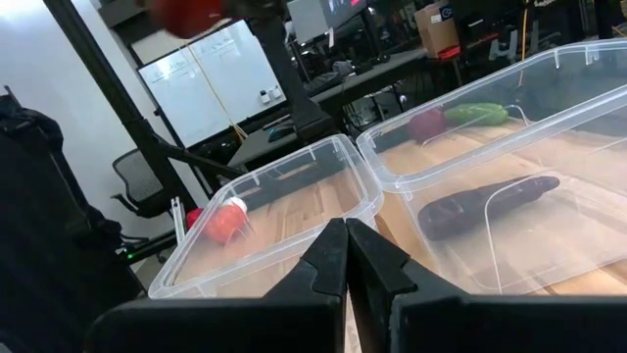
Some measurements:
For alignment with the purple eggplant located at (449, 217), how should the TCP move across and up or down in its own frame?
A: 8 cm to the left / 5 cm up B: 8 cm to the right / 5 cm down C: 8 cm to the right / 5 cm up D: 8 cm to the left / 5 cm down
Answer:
B: 8 cm to the right / 5 cm down
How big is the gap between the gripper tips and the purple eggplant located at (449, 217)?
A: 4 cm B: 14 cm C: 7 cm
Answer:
B: 14 cm
